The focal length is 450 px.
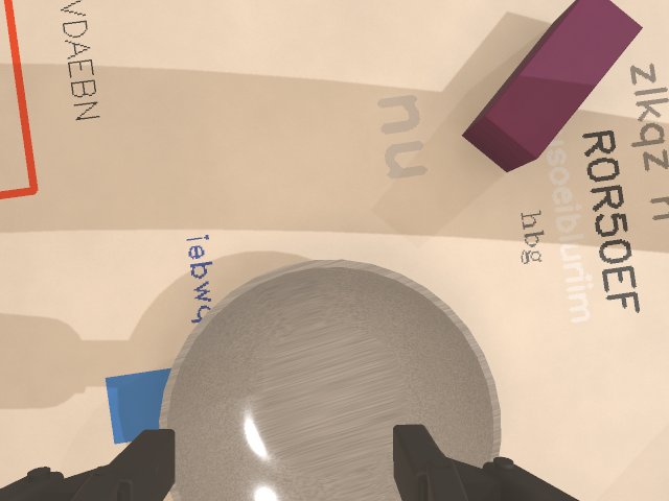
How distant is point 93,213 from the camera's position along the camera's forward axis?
21.2cm

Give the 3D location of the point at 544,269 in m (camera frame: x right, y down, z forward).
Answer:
(0.102, 0.009, 0.218)

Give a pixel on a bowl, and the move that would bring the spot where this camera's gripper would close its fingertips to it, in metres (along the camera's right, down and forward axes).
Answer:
[323,386], offset (0.010, 0.002, 0.075)

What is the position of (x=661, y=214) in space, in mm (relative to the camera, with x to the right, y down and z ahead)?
(160, -18, 220)

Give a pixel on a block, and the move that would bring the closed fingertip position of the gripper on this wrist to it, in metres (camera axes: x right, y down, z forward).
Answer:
(552, 82), offset (0.105, -0.131, 0.051)

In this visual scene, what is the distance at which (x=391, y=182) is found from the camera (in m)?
0.216

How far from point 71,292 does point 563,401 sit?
24.1 centimetres

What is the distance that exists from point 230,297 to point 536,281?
0.145 metres

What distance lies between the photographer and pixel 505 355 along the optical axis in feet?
0.712

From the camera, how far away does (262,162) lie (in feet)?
0.705

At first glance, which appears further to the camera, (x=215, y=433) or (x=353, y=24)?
(x=353, y=24)

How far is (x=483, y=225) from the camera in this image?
0.713ft

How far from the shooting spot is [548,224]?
0.218 metres

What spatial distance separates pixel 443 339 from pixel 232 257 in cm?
10.4

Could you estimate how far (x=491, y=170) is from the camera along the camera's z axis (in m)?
0.218

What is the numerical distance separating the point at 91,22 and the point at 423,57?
159 millimetres

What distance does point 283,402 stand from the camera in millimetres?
210
